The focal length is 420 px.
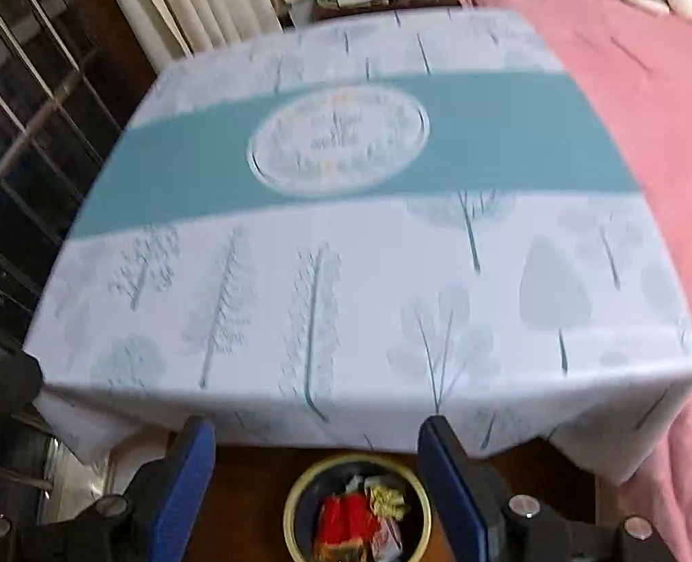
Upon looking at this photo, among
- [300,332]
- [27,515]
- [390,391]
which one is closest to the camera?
[390,391]

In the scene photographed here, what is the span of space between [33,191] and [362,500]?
0.855 metres

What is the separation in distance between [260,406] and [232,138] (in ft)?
1.098

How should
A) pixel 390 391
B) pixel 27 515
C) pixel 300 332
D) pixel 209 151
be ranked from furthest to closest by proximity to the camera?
pixel 27 515 > pixel 209 151 > pixel 300 332 > pixel 390 391

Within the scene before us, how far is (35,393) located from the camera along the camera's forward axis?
116 mm

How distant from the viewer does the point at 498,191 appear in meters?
0.353

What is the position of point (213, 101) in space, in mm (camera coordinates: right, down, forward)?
(-188, -266, 550)

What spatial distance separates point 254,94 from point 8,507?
831 mm

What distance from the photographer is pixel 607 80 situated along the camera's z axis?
635 millimetres

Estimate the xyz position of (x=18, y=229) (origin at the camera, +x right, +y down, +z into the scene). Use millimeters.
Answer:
(-595, -109, 589)

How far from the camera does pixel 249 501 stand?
84.4 centimetres

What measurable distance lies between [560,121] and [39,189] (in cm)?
86.3

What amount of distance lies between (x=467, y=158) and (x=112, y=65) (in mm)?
913

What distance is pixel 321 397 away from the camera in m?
0.284

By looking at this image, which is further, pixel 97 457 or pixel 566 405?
pixel 97 457

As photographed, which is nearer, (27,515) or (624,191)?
(624,191)

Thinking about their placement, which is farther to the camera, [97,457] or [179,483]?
[97,457]

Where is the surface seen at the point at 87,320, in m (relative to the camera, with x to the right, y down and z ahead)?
(-0.265, 0.036, 0.370)

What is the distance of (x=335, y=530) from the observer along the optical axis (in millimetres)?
650

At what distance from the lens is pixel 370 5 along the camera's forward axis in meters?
1.103

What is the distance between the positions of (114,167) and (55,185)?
1.004ft

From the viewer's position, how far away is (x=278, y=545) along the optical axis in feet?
2.554

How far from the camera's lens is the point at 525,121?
403 mm
